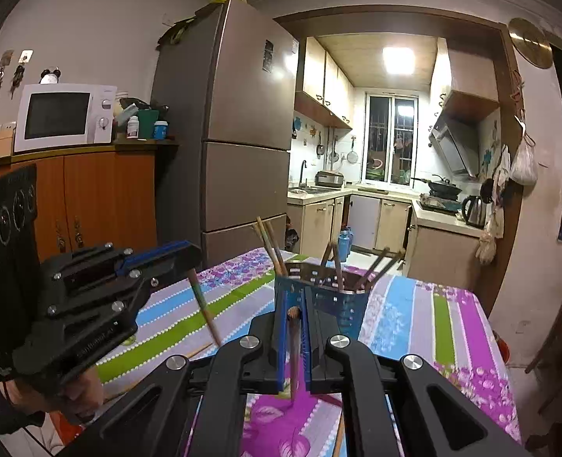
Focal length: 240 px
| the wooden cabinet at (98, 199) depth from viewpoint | 0.705 metres |
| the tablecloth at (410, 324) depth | 0.432 metres |
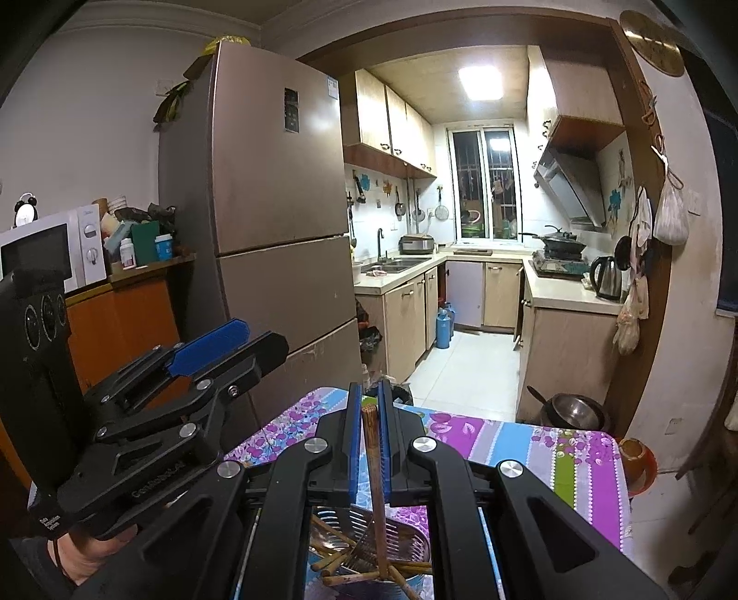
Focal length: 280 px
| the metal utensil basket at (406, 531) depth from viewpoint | 0.231 metres |
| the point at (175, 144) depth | 0.730 metres |
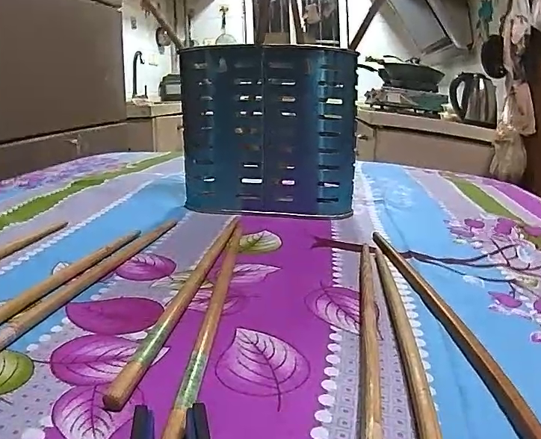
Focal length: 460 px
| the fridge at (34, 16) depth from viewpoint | 0.851 metres |
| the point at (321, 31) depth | 3.448 metres |
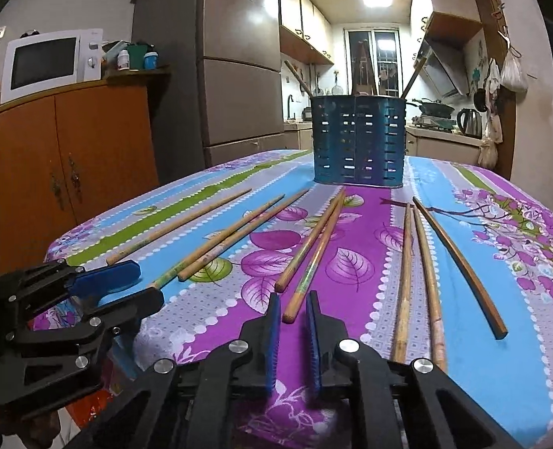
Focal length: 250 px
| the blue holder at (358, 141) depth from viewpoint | 0.340 metres |
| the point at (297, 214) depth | 0.271 metres |
